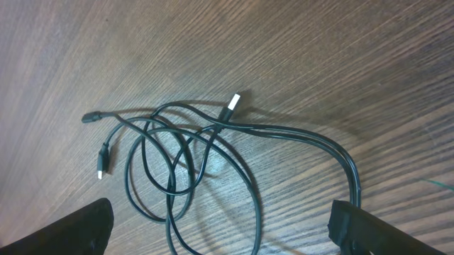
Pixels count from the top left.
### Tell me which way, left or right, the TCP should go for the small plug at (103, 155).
left

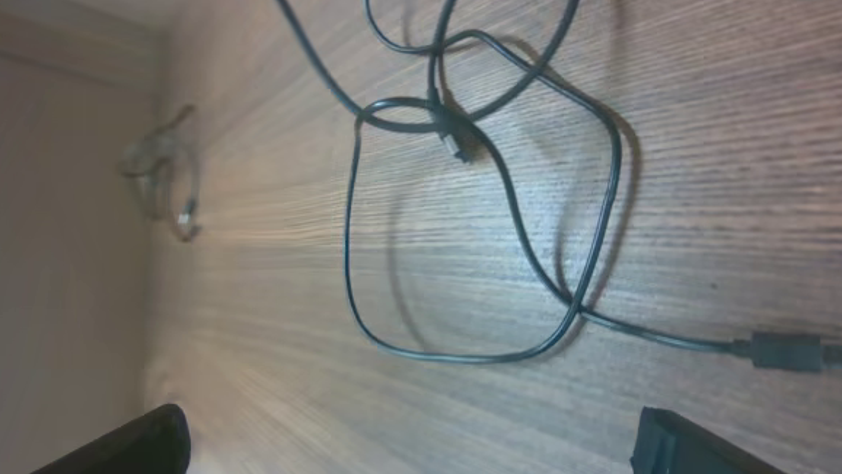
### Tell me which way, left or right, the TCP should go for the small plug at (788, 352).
right

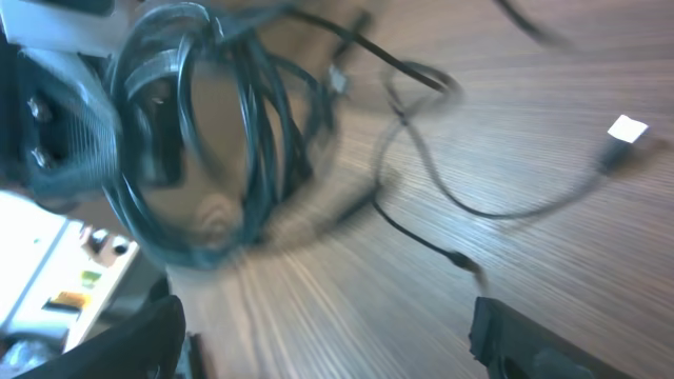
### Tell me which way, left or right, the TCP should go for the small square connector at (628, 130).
right

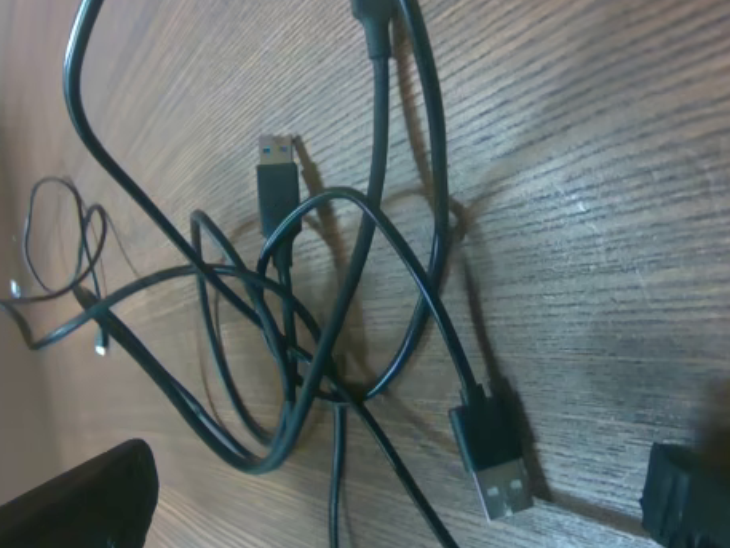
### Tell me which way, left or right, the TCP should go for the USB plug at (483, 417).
right

